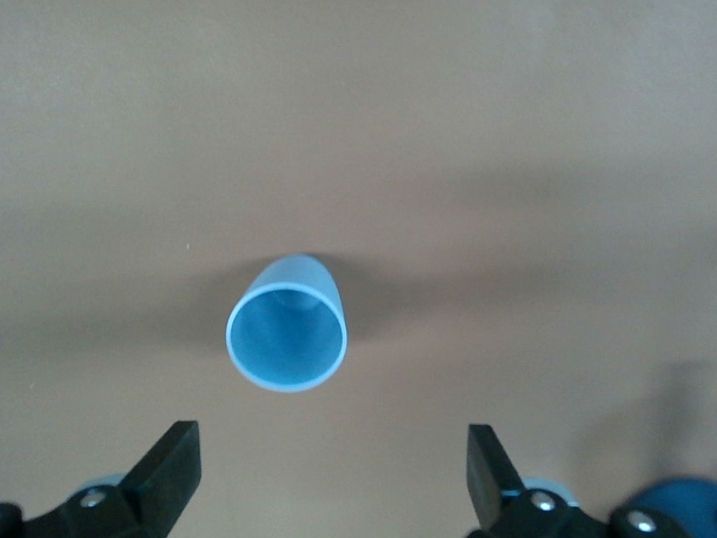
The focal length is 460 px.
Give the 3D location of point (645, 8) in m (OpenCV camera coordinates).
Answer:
(0.219, -0.199, 0.340)

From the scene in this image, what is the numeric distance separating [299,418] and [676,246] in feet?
1.262

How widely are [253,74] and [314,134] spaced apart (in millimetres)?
62

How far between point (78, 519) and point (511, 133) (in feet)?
1.189

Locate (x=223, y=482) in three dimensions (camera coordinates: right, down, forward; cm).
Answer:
(-13.7, 21.6, 46.1)

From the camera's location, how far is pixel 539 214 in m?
0.388

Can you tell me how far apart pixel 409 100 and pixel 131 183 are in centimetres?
22.8

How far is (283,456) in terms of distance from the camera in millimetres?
455

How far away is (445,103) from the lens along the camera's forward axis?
35.5cm

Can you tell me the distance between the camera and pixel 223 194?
1.210ft

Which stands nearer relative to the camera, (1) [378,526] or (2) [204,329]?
(2) [204,329]

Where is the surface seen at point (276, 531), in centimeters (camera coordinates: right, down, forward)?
(-8.8, 28.2, 48.7)

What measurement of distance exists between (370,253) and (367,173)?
6.8 centimetres

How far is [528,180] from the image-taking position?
1.240 ft

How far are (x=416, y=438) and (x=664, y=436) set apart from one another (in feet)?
0.881

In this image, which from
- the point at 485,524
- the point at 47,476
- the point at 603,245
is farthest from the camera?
the point at 47,476

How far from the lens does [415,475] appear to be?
1.549 ft

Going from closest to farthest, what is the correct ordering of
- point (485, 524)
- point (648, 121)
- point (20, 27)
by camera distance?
point (485, 524), point (20, 27), point (648, 121)

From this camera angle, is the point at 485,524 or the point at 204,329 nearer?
the point at 485,524

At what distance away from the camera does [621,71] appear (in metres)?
0.353

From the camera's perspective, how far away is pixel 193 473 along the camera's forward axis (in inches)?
5.79

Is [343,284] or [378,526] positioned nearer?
[343,284]

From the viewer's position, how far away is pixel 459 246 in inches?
15.49
